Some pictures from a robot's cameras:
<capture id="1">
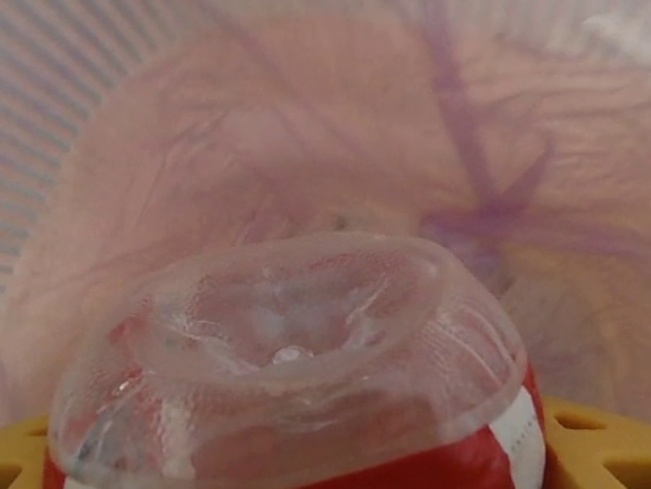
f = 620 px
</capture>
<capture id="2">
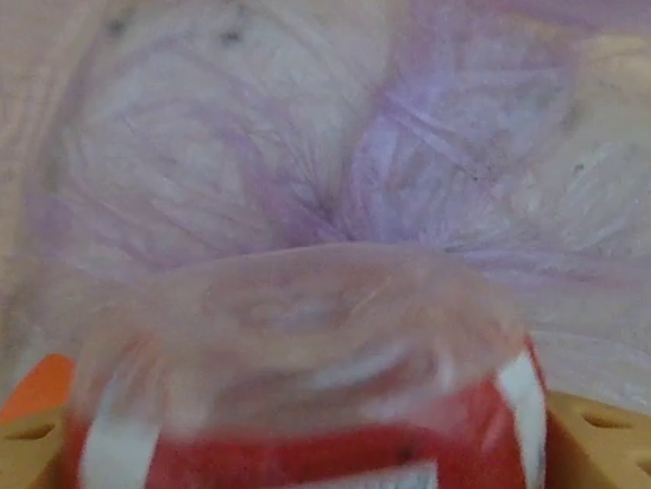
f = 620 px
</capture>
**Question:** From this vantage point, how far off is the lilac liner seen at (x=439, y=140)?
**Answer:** 17.0 cm

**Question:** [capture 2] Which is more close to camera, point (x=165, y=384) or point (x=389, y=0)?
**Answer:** Point (x=165, y=384)

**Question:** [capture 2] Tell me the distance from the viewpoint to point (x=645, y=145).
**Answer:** 17.2 cm

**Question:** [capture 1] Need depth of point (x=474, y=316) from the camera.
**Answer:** 7.6 cm

